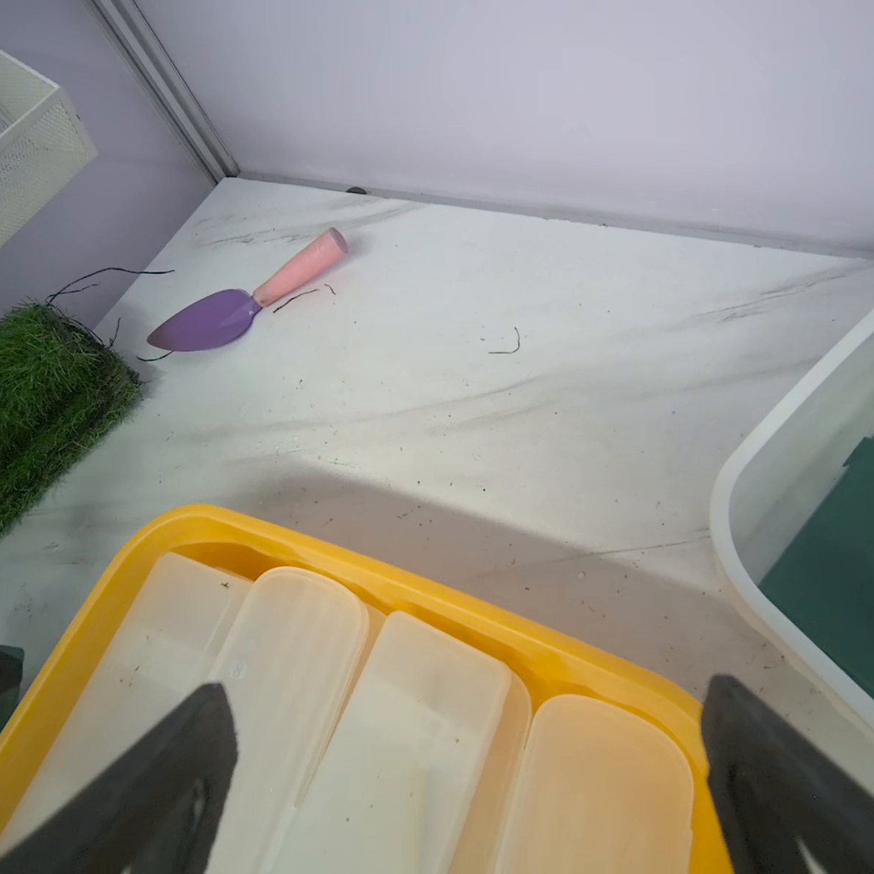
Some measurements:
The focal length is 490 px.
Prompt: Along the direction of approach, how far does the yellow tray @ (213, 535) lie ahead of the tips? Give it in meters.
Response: 0.176 m

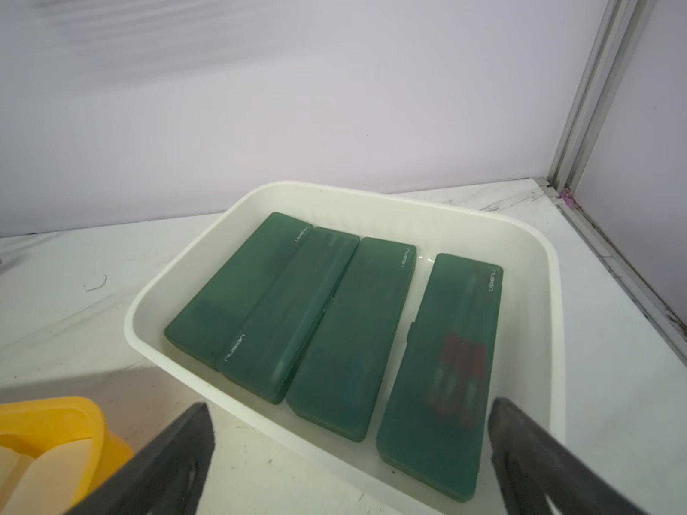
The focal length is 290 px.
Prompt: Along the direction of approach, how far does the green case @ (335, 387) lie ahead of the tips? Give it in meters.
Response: 0.107 m

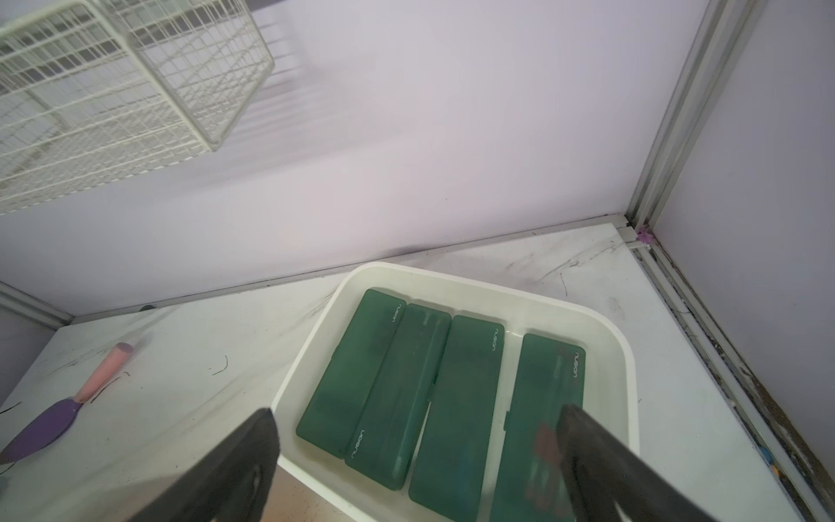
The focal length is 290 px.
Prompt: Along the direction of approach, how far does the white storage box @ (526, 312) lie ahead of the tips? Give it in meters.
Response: 0.231 m

